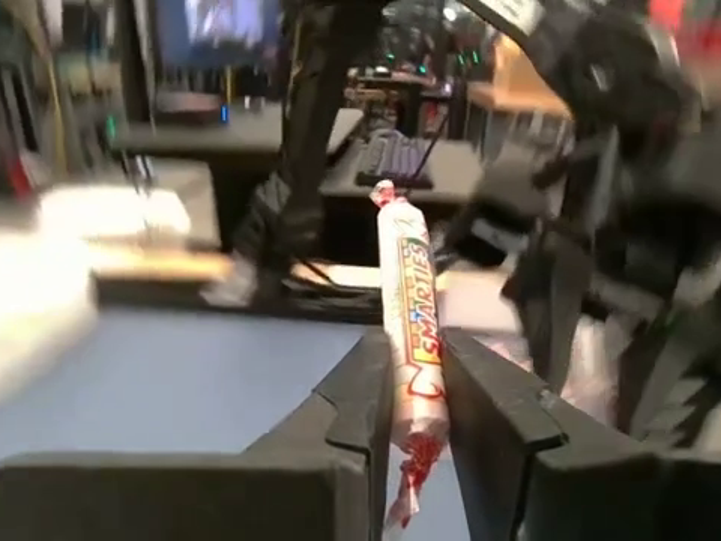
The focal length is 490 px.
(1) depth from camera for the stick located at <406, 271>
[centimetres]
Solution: I'd say 11.8 cm.
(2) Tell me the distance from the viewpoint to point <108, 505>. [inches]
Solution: About 1.4 in.
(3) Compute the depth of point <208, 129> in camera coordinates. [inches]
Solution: The camera is 40.5 in from point <208, 129>.
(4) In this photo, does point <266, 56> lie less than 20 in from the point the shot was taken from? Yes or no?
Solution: No.
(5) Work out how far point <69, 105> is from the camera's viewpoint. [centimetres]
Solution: Maybe 418.6 cm.
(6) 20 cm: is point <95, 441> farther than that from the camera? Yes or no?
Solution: Yes.
